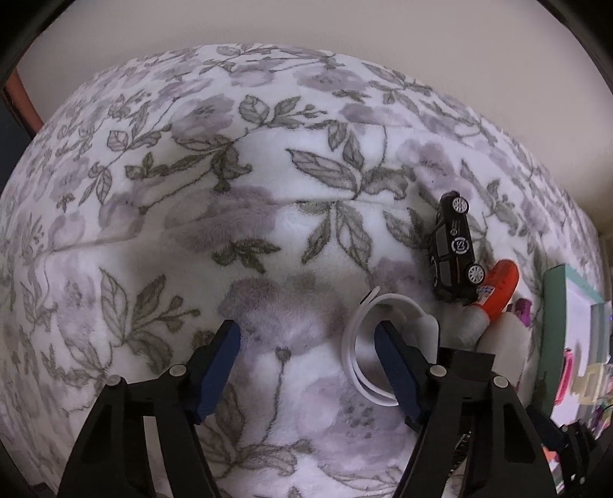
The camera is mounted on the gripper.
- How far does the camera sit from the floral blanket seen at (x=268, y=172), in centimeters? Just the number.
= 14.8
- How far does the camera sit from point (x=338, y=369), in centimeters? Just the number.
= 11.6
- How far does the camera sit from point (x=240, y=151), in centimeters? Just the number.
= 15.3
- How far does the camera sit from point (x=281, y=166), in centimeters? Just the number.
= 15.0
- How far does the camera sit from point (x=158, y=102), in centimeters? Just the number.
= 17.3
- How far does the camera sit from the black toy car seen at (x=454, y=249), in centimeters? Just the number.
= 11.5
